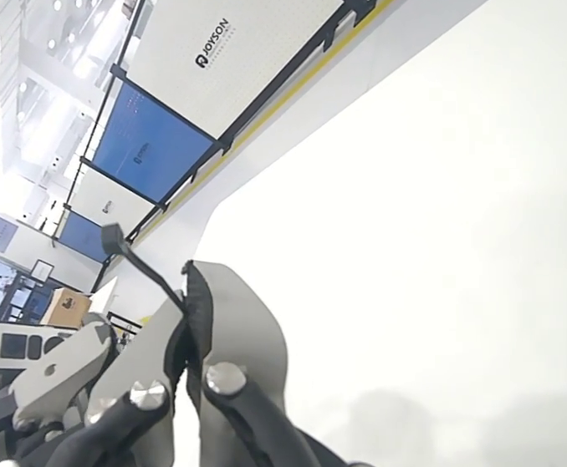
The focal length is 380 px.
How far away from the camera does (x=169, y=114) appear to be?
8.990ft

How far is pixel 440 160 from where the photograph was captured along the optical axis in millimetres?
329

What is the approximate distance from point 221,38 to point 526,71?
7.285 ft

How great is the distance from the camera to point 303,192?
0.47 m

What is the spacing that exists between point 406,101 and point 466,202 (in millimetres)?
161

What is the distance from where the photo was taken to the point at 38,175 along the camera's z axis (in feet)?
16.36

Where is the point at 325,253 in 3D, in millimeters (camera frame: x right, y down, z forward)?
(37, 23, 379)

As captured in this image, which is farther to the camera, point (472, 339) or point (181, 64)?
point (181, 64)

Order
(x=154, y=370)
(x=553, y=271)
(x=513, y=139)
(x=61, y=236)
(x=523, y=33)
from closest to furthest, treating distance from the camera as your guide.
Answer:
(x=154, y=370), (x=553, y=271), (x=513, y=139), (x=523, y=33), (x=61, y=236)

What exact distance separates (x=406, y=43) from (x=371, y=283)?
1.69 m

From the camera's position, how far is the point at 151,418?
7.5cm

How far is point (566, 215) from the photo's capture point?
0.23 m

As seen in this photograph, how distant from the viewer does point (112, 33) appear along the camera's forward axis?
17.333 feet

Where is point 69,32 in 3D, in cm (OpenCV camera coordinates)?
(-293.8, -270.6, 504.2)

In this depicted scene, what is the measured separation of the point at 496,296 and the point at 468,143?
0.432ft

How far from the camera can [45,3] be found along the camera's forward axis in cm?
483.4

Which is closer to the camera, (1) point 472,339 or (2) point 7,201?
(1) point 472,339
